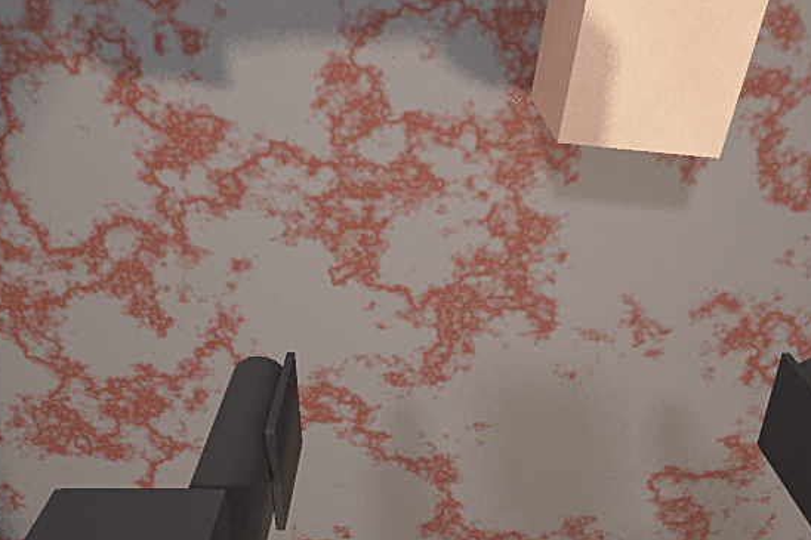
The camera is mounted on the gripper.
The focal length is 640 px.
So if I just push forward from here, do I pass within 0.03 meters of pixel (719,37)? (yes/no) no
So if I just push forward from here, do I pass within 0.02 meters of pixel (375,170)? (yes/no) no
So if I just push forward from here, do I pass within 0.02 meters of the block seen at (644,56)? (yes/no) no
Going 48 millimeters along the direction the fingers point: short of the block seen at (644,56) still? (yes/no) yes
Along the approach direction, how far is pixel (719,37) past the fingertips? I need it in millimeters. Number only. 71
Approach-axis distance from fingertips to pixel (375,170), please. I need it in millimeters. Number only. 113
